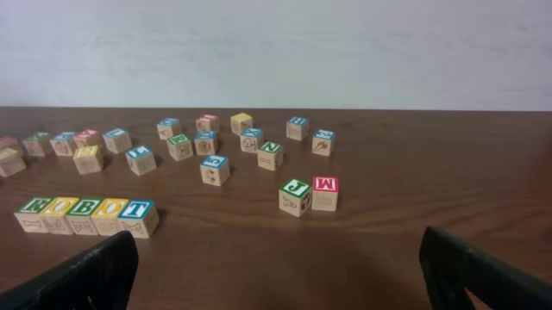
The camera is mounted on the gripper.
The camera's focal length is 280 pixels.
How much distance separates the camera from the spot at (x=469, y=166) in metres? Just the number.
0.419
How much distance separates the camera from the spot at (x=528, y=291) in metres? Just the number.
0.056
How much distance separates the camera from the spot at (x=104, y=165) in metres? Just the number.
0.439
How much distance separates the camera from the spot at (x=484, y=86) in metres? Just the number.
0.569
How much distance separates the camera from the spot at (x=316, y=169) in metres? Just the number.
0.422
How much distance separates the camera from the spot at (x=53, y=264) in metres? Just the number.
0.286
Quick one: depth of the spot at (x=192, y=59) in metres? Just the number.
0.578
